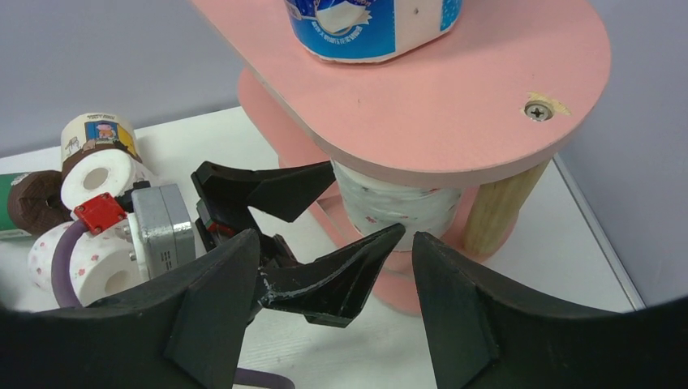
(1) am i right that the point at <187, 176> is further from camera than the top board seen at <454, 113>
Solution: Yes.
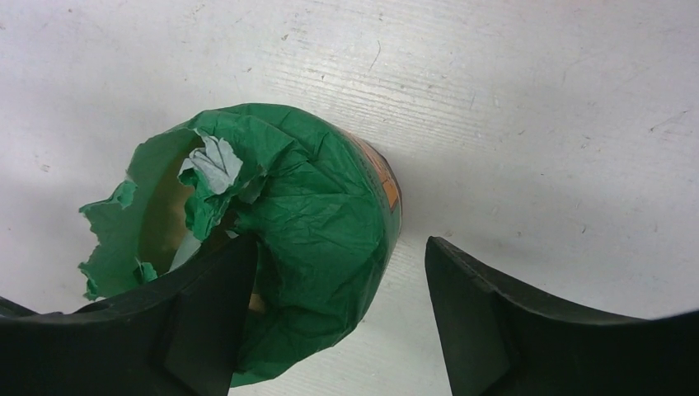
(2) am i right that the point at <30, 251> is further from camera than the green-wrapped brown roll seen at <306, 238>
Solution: Yes.
